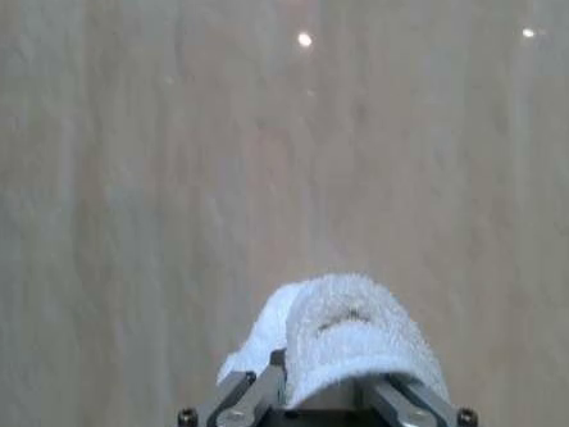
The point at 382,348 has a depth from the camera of 7 in.
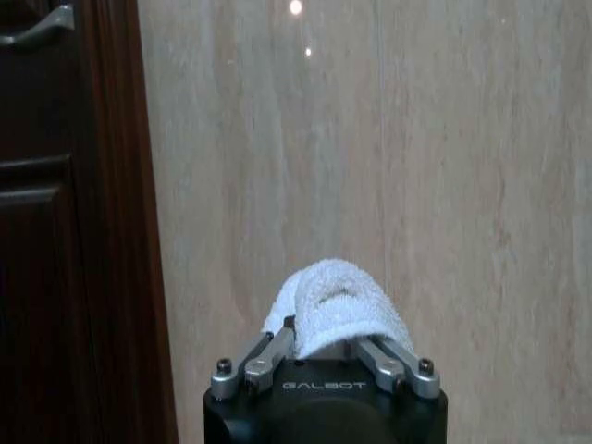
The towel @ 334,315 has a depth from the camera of 6 in.
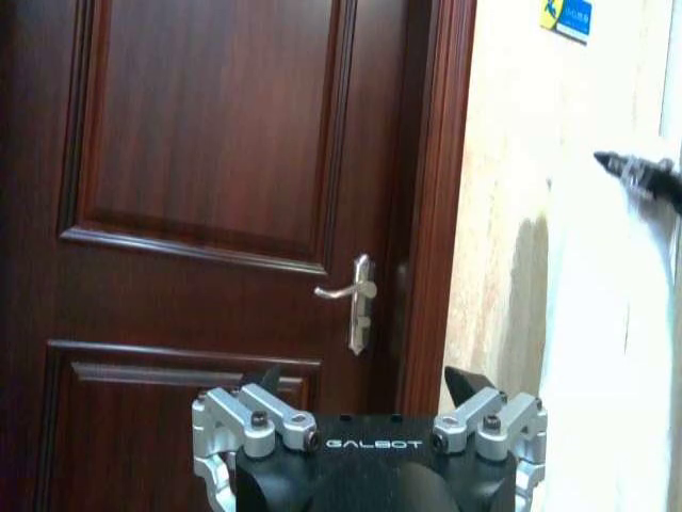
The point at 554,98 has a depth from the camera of 27 in.
